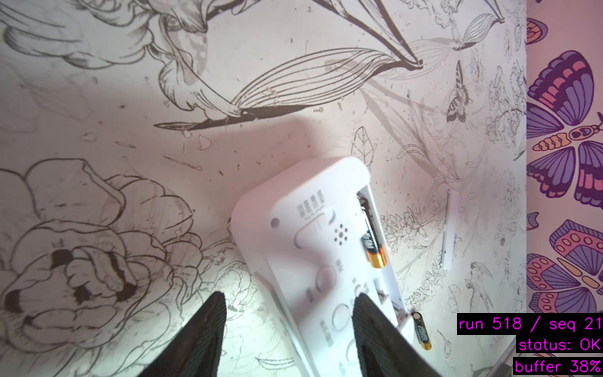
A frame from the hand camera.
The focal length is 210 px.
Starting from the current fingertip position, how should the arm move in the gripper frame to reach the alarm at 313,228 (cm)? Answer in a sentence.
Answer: In the end effector's own frame, reaching the alarm at 313,228 takes a move of 1.0 cm right, 2.6 cm up and 1.8 cm forward.
